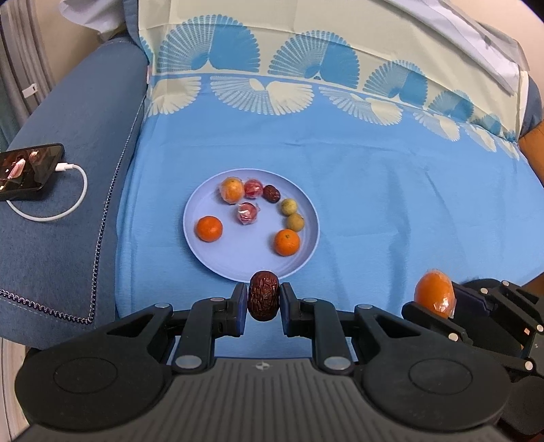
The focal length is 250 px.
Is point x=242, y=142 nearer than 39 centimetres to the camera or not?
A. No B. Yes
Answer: A
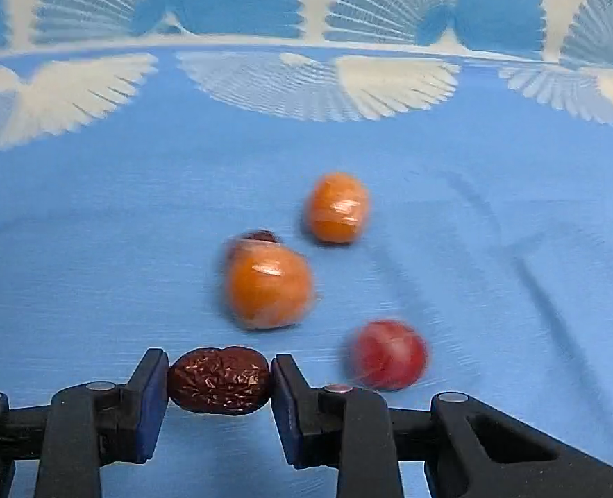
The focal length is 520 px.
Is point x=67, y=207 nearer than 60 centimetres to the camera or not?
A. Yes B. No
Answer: A
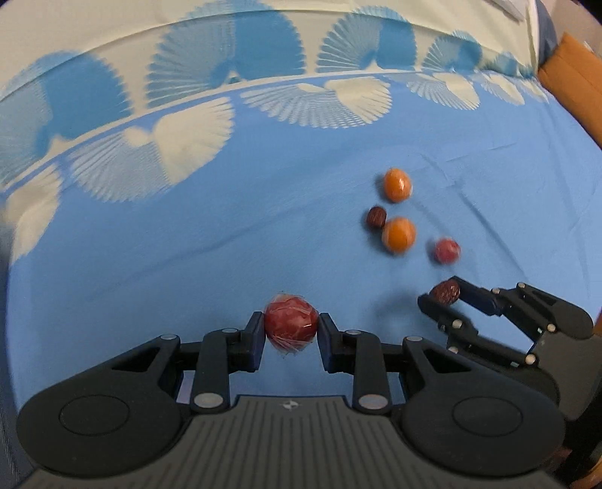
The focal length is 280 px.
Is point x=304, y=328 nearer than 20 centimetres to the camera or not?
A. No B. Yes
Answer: B
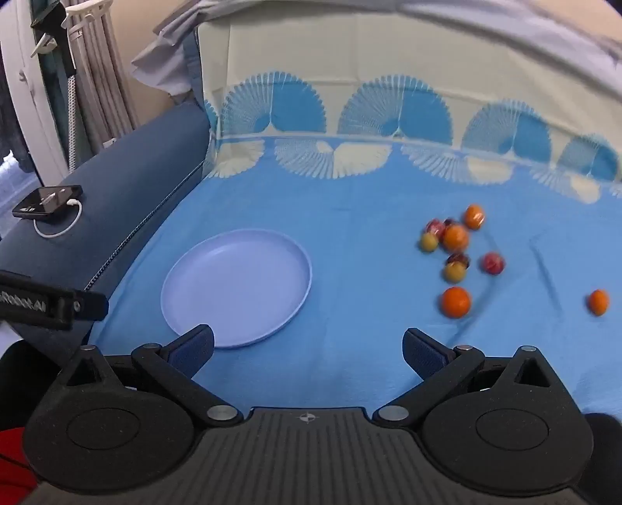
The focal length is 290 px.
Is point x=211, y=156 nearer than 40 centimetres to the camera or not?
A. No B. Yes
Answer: A
